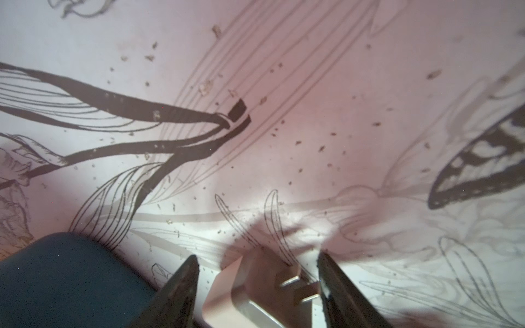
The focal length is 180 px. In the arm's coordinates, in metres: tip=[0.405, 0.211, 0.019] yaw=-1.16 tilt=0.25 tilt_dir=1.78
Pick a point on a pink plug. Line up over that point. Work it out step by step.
Pink plug: at (256, 286)
Spot straight below the gripper: (259, 266)
Offset right in the image ≈ 0.001 m
Offset up in the image ≈ -0.001 m
Image right, in the arm's axes = (cos(yaw), sin(yaw)) = (cos(-1.16), sin(-1.16)) = (0.399, -0.917)
Image up, in the arm's axes = (-sin(yaw), cos(yaw)) = (0.917, 0.399)
Move = offset right × image right + offset up × image up = 0.001 × (0.399, -0.917) + (-0.001) × (0.917, 0.399) = (-0.001, -0.001) m
Goal = tip + move = (0.405, 0.211) + (-0.001, -0.001) = (0.404, 0.210) m
Length of the move = √((-0.001)² + (-0.001)²) = 0.001 m
Lined up before moving (within 0.02 m)? 0.001 < 0.02, so yes
